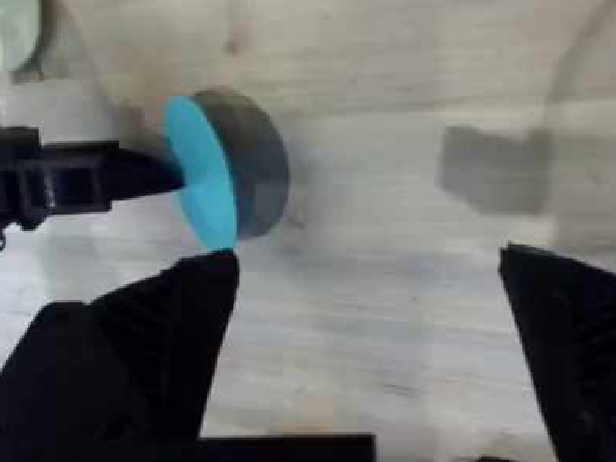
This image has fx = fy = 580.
(1) quick check: point (344, 421) or point (423, 131) closer to cam?
Solution: point (423, 131)
(2) What's the spatial distance between point (351, 172) and point (423, 131), in m?
Solution: approx. 0.058 meters
(3) Point (486, 439): less than 0.2 meters from camera?
Solution: nope
(4) Is the camera more than 0.2 meters away from point (399, 121)?
Solution: yep
